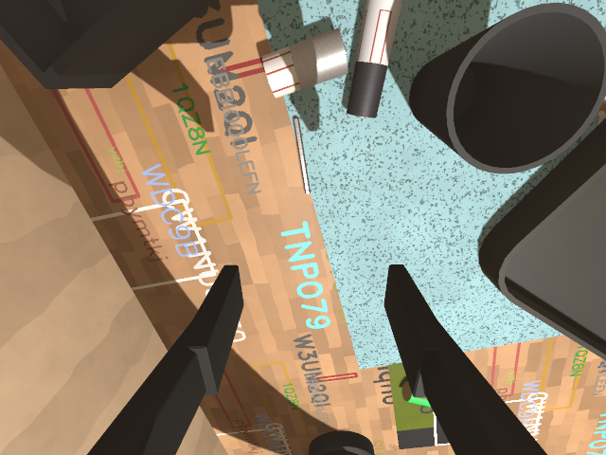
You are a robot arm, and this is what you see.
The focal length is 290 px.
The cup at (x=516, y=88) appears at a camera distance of 16.9 cm.
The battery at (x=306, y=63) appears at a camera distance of 17.8 cm.
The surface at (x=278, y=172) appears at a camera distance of 23.6 cm.
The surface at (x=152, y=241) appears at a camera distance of 26.6 cm.
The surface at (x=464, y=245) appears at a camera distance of 26.0 cm.
